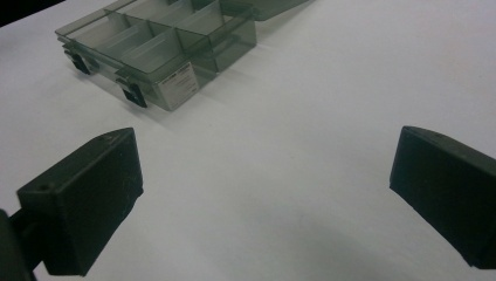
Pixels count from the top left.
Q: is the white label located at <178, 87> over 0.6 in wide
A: yes
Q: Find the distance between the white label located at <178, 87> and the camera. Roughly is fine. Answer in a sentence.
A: That's 8 in.
